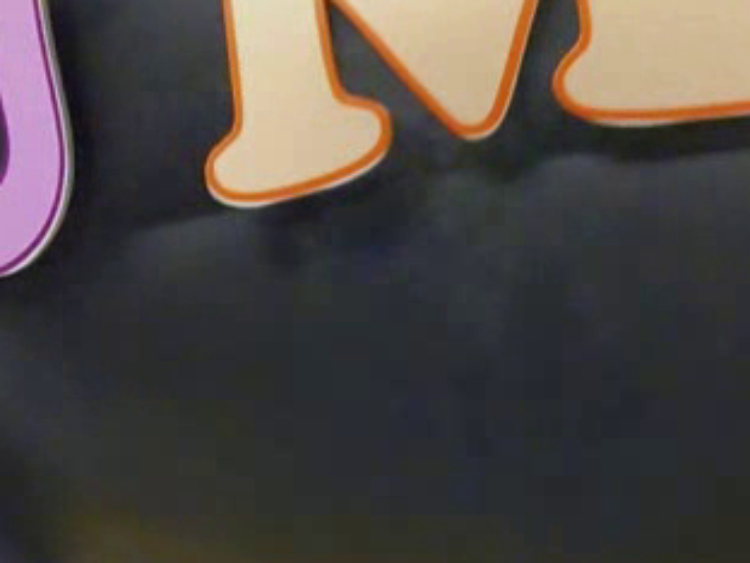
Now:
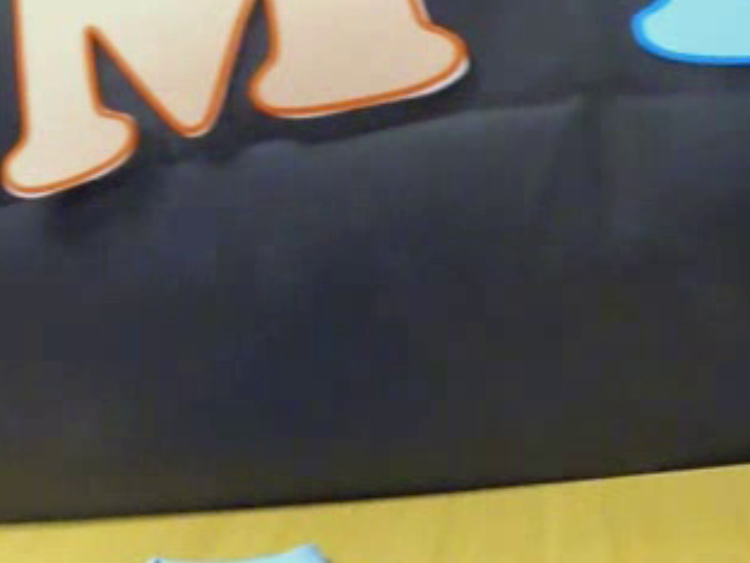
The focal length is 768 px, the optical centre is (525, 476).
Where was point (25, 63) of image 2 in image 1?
[235, 32]
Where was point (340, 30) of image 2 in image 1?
[670, 14]
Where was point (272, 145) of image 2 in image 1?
[576, 160]
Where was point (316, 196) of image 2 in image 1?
[629, 231]
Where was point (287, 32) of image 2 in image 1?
[599, 10]
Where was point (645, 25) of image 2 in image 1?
out of view
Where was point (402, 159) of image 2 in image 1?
out of view
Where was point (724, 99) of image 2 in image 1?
out of view
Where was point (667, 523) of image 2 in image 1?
out of view
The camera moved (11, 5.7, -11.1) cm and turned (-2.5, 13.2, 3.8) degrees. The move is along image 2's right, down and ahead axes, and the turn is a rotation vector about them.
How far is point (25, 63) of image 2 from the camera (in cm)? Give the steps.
In image 1: (235, 32)
Lens distortion: too large to triangulate
Estimated depth ≈ 40.7 cm
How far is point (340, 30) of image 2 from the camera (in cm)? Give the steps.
In image 1: (670, 14)
Lens distortion: too large to triangulate
Estimated depth ≈ 43.3 cm
